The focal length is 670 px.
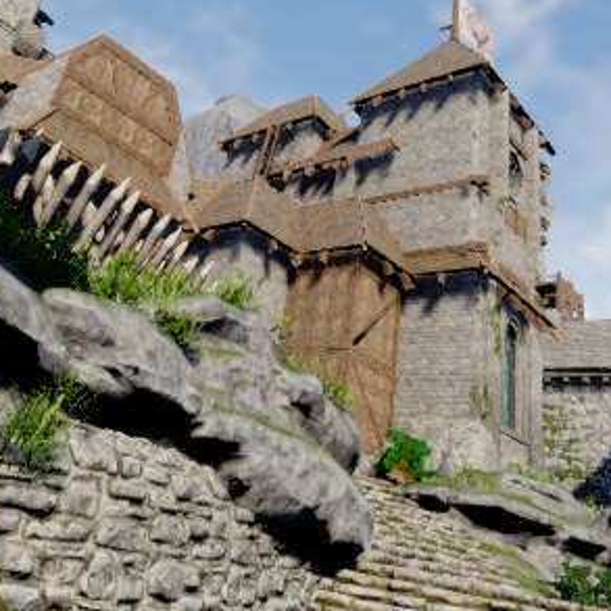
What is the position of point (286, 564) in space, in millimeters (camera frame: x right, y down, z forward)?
(-340, 4069, 12199)

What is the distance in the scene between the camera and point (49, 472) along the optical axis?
8.05 meters

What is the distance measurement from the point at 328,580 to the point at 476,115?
765 inches

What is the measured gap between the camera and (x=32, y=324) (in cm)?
763

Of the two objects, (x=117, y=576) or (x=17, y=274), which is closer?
(x=17, y=274)

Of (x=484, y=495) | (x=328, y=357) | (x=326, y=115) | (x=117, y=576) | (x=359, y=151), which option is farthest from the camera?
(x=326, y=115)

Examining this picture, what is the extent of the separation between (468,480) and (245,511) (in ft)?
37.7

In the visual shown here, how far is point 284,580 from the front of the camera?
12.2m

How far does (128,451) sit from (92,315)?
5.94 feet

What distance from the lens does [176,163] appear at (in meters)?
21.1

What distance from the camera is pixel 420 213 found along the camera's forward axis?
2671 cm

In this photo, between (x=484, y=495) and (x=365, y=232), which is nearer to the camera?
(x=484, y=495)

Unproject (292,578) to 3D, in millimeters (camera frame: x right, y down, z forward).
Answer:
(-239, 4337, 12350)

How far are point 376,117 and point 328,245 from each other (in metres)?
8.70

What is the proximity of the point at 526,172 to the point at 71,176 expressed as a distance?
23.1m

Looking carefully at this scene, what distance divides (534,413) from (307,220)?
36.8ft

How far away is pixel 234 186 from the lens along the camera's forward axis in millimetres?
26969

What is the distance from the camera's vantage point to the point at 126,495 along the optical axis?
8.76 metres

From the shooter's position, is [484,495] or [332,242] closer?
[484,495]

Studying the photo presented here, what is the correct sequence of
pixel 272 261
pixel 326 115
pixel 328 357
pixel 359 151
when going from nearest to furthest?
pixel 328 357, pixel 272 261, pixel 359 151, pixel 326 115

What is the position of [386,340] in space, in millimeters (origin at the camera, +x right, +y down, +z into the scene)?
(2874, 1028, 24841)

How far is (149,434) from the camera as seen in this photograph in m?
10.0

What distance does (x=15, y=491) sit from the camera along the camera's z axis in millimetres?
7666
